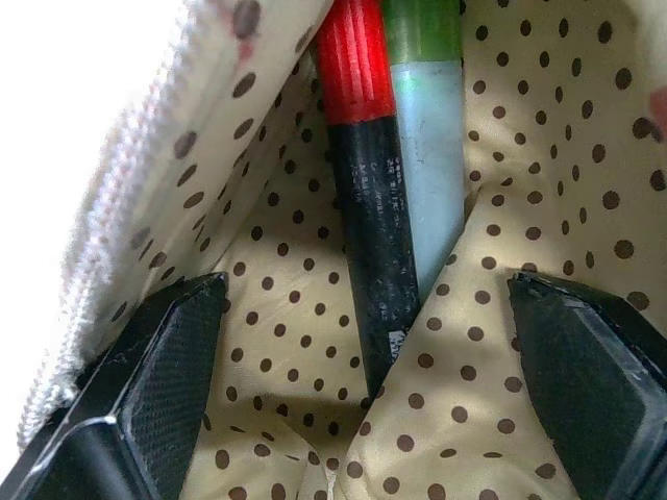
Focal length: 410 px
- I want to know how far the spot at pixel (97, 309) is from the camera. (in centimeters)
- 6.4 centimeters
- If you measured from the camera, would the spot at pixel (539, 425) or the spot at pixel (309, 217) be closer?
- the spot at pixel (539, 425)
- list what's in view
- A red and black pen-like item, a green and pale blue one, polka-dot fabric with a zipper edge, and two dark gripper fingers.
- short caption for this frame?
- Gripper reaching into a polka-dot pouch
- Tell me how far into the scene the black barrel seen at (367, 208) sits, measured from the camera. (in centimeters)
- 9.6 centimeters
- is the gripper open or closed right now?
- It's open, with its two fingers spread well apart.
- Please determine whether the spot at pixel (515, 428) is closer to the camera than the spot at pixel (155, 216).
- no
